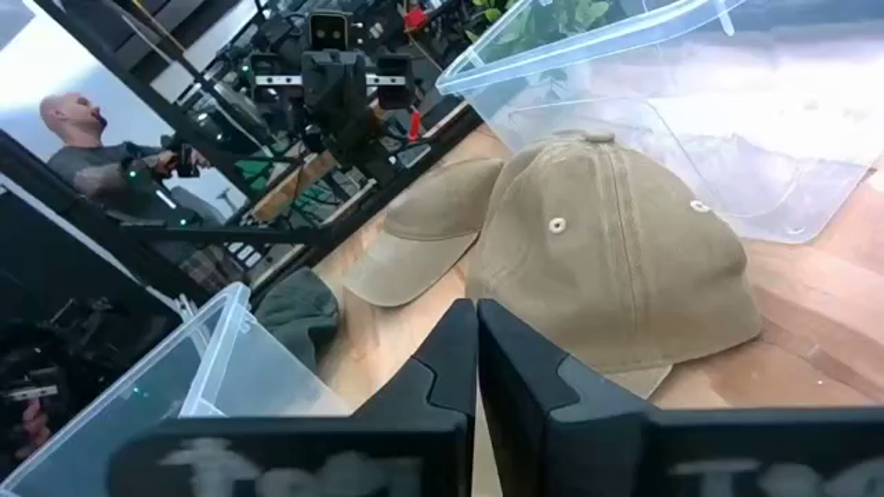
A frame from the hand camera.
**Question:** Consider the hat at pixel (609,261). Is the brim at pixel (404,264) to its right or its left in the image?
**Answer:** left

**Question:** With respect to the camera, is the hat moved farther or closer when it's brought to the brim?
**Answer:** farther

